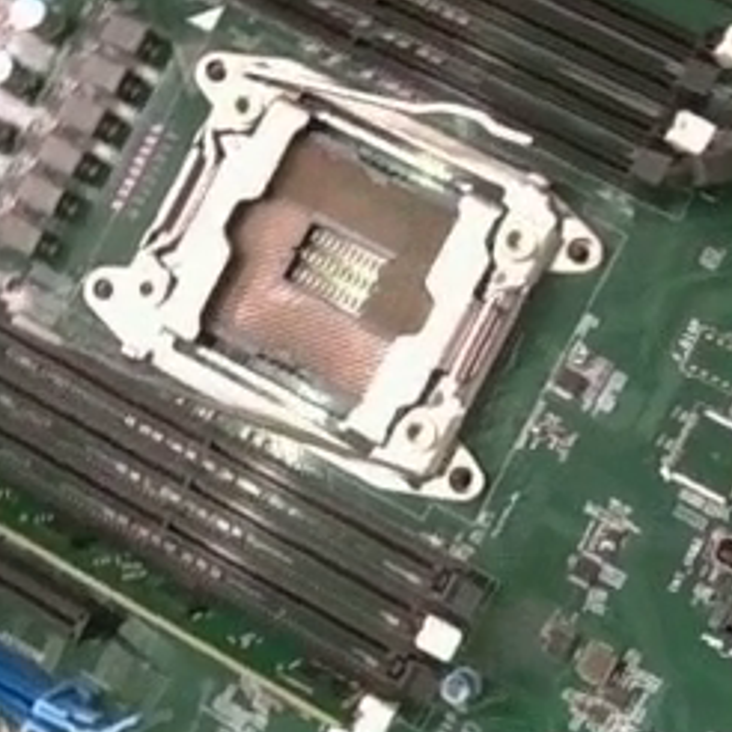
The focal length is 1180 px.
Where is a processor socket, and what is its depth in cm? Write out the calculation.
Position in the image: (337, 266)
Endpoints: (262, 425), (428, 105)
Apparent size = sqrt((428 - 262)^2 + (425 - 105)^2) = 360 px
Physical size ≈ 8.0 cm
Distance = focal length * physical size / apparent size = 1180 * 8.0 / 360 = 26.2 cm
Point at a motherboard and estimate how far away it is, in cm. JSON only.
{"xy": [224, 403], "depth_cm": 26.0}
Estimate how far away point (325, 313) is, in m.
0.260
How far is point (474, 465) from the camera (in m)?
0.255
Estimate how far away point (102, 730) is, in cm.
24.9
